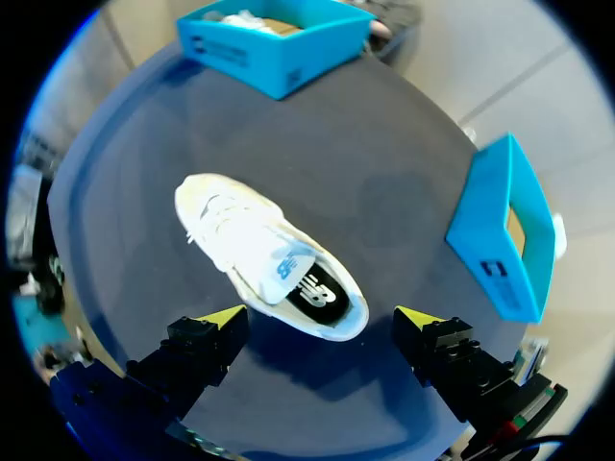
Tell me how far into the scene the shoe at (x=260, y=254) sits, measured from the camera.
18.5 centimetres

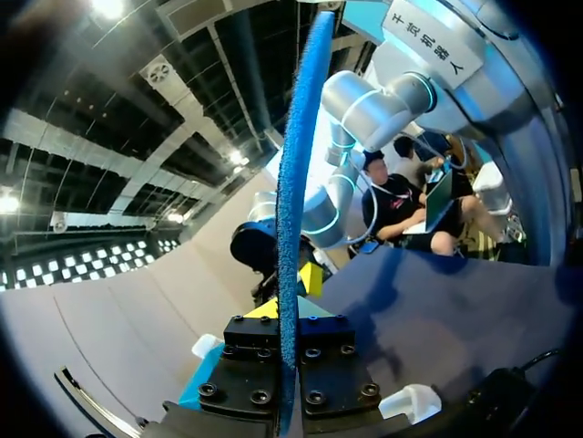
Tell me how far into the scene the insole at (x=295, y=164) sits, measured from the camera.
5.6 centimetres

